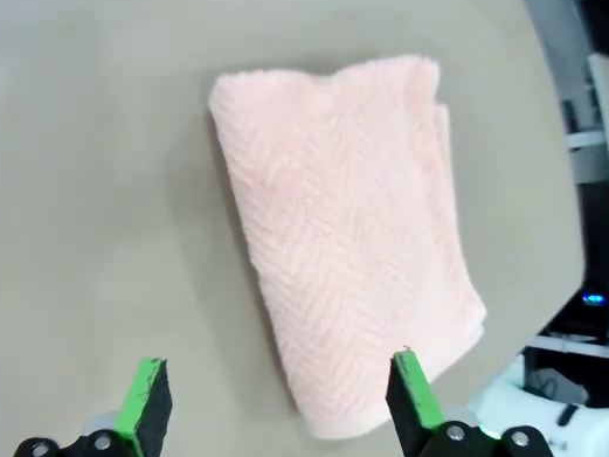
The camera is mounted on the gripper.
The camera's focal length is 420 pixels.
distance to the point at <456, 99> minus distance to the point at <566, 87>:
-93 inches
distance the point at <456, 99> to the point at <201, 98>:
12 inches
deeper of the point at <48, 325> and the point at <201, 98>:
the point at <201, 98>
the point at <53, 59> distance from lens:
9 inches
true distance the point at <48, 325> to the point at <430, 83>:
13 inches
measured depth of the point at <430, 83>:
13 inches
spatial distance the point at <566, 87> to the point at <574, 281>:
117 inches
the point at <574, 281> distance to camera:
26 inches
